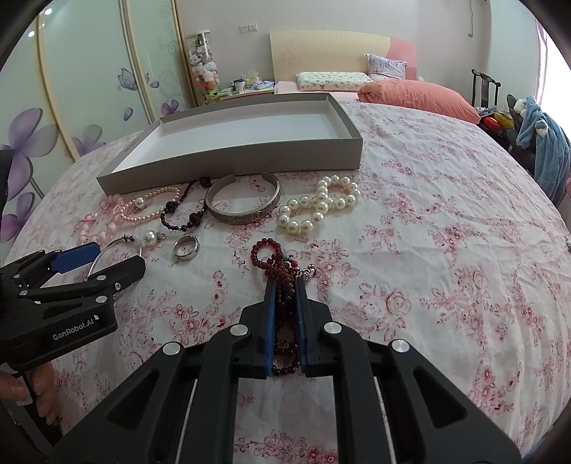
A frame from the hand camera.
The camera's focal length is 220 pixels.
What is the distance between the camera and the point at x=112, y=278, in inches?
approx. 4.2 inches
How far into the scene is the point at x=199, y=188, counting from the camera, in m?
approx. 0.210 meters
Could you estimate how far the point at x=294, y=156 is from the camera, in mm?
approx. 195 millimeters
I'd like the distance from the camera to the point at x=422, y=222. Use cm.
approx. 15.4 centimeters
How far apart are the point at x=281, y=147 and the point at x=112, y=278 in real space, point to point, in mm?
approx. 170 millimeters
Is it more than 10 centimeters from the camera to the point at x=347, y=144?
yes
